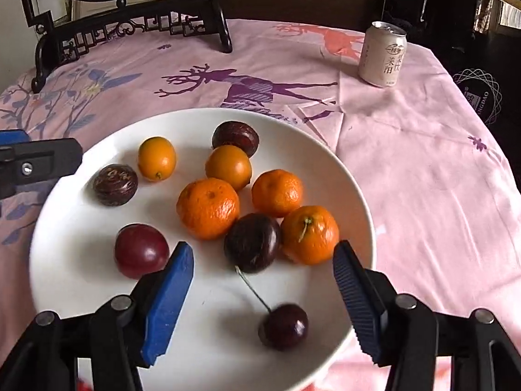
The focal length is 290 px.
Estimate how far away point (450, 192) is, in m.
0.244
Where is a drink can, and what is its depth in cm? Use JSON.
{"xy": [385, 42], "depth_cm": 33.9}
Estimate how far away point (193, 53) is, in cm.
44.0
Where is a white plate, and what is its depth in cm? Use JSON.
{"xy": [216, 370], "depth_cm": 14.0}
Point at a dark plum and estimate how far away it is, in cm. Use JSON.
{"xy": [252, 245], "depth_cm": 17.5}
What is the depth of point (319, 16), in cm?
96.7
